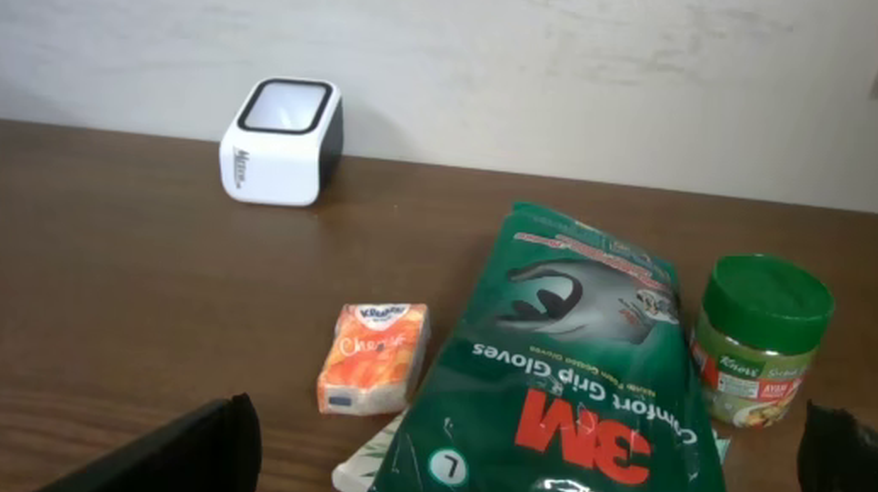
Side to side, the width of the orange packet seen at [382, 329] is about 54 millimetres.
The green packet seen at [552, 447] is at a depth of 219 millimetres.
